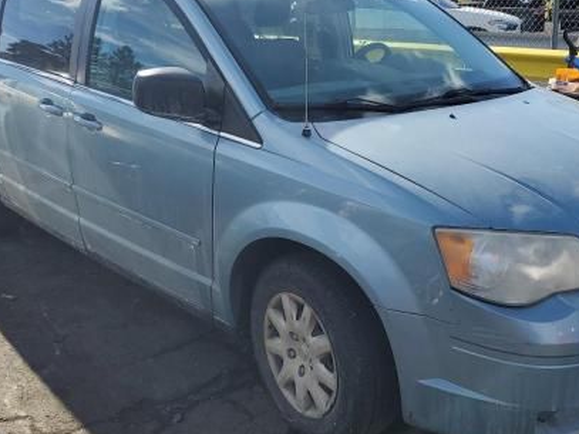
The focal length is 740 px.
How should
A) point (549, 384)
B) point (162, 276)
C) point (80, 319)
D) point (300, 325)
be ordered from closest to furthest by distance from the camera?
point (549, 384), point (300, 325), point (162, 276), point (80, 319)

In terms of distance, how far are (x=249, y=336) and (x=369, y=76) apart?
125cm

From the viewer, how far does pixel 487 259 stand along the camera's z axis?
226 centimetres

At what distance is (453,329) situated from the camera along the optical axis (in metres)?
2.28

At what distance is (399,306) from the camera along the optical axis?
7.78ft

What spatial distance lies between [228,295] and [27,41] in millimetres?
2174

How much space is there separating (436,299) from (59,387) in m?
1.93

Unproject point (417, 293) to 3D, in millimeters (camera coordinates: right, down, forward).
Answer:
(406, 244, 2327)

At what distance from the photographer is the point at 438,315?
2296 millimetres

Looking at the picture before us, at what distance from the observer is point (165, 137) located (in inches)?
125

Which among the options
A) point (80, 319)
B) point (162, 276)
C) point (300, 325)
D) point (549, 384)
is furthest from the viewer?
point (80, 319)

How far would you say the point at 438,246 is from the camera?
229 centimetres

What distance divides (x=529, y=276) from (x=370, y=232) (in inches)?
20.6

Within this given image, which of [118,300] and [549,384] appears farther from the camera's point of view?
[118,300]

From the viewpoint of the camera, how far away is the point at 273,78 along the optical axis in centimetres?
297

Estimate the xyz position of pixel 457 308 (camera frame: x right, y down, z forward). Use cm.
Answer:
(52, 28, 226)

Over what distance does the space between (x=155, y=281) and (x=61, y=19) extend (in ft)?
5.06

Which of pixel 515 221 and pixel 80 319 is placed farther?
pixel 80 319

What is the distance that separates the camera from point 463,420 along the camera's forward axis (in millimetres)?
2374

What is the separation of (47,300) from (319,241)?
7.68 ft

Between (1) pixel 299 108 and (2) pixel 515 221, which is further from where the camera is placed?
(1) pixel 299 108

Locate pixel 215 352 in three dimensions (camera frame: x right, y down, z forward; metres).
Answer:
(-0.36, 0.67, 3.67)

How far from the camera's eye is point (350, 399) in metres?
2.59
